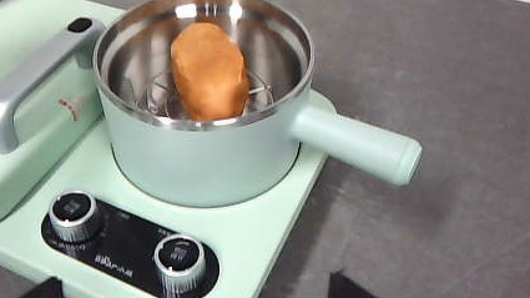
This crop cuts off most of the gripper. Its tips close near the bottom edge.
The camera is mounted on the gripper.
The depth of the potato at (208, 70) is 39.0 centimeters.
Taken left-right from the claw, the potato at (208, 70) is located 1.1 centimeters to the right.
The horizontal offset in the image from the tool tip to the mint-green steamer pot at (202, 156) is 0.6 centimeters to the right.
Along where the gripper points, the separation between its tips and the mint-green steamer pot at (202, 156) is 24.0 centimeters.
